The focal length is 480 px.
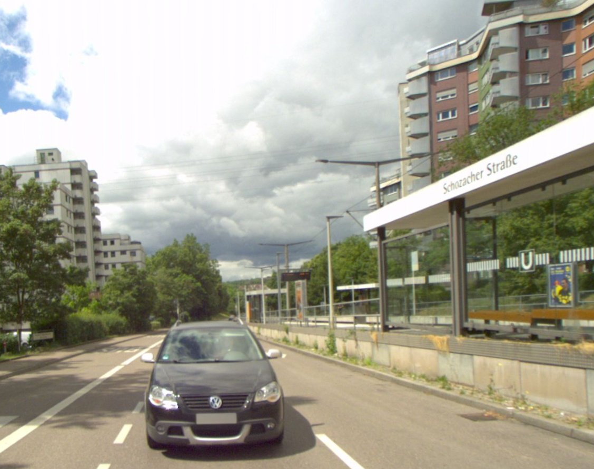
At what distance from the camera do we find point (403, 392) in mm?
10161

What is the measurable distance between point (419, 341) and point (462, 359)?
193cm

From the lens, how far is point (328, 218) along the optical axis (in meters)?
18.1

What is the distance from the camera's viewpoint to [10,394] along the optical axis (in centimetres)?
975

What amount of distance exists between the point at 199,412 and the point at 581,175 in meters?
6.23

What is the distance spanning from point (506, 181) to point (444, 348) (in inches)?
132

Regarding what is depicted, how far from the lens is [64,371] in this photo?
14420 millimetres

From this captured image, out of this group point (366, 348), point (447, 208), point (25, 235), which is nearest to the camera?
point (447, 208)

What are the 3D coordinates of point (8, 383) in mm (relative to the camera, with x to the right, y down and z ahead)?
(-7989, 4024, 11471)

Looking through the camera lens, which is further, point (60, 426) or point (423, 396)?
point (423, 396)

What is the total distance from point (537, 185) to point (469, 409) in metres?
3.50

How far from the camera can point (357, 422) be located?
7.26 metres

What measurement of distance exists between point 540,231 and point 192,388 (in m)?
36.3

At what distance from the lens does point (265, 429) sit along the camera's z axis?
5013 millimetres

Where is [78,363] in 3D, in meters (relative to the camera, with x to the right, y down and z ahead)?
(-8.60, 4.94, 16.95)

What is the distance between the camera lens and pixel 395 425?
281 inches

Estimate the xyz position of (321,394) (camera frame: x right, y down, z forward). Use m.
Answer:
(0.45, 3.32, 9.90)

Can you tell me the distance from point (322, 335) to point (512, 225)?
2344cm

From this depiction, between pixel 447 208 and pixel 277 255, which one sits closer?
pixel 447 208

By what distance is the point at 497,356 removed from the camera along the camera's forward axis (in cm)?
828

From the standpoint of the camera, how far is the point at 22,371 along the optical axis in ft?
44.3

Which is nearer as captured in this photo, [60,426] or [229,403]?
[229,403]

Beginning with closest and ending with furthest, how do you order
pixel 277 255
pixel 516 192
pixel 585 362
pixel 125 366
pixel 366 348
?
1. pixel 585 362
2. pixel 516 192
3. pixel 366 348
4. pixel 125 366
5. pixel 277 255
